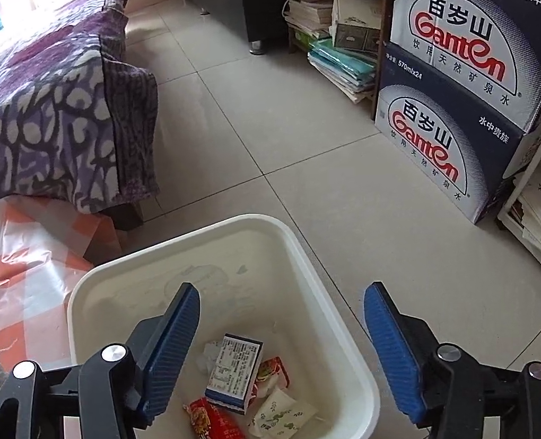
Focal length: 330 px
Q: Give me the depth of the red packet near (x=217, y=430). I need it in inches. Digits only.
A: 13.8
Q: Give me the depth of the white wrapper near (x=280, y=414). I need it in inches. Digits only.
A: 14.9
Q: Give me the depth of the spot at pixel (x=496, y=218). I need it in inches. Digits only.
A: 22.7
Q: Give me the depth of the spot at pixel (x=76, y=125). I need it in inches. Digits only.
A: 15.2
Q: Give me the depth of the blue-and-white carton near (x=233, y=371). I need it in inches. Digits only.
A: 15.5
